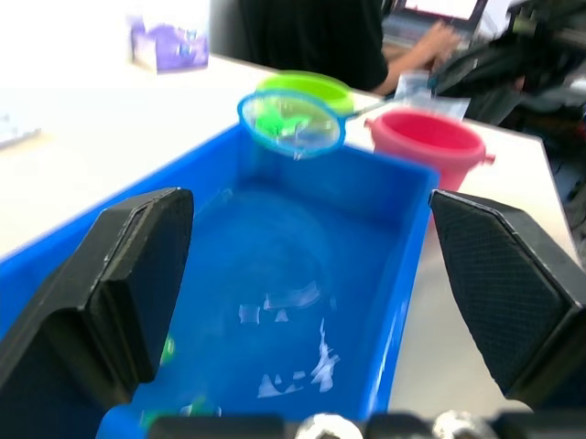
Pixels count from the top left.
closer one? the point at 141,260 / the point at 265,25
The point at 141,260.
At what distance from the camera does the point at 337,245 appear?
31.2 centimetres.
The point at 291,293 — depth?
26.0 centimetres.
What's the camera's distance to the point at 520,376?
6.4 centimetres.
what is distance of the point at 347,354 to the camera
22.0 centimetres.
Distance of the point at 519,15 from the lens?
26.8 centimetres.
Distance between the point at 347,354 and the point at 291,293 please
6.1 centimetres.
